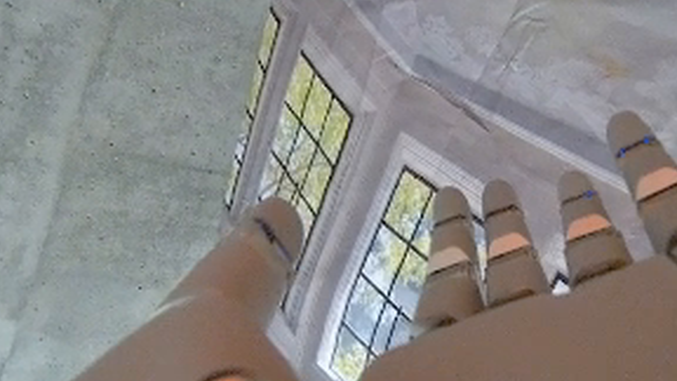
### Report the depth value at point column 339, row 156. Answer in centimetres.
72.3

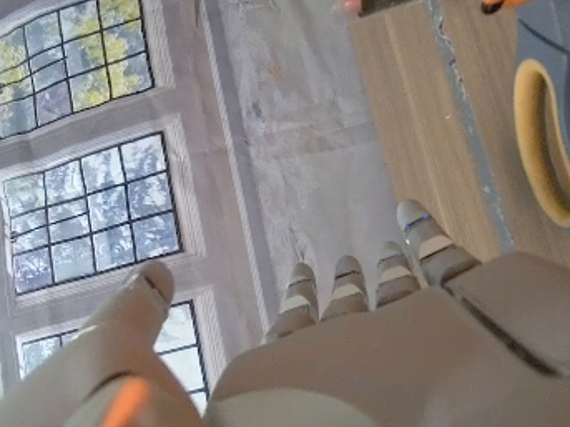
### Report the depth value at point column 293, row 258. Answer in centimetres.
50.1

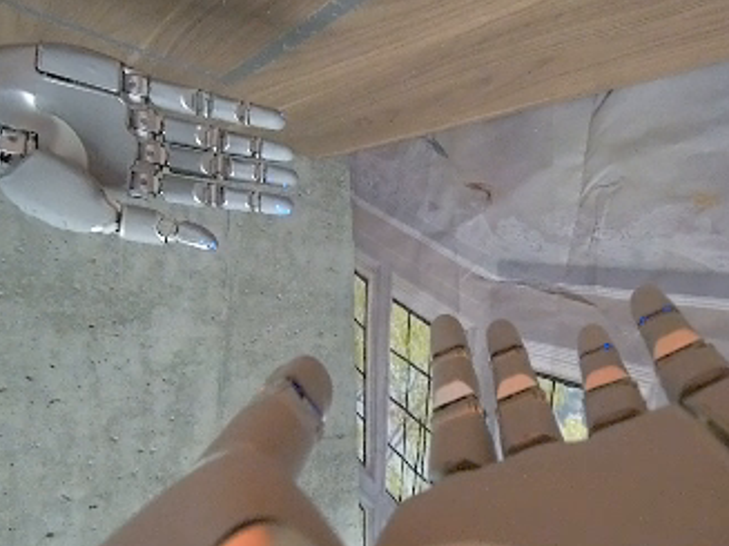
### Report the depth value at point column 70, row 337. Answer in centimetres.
78.3

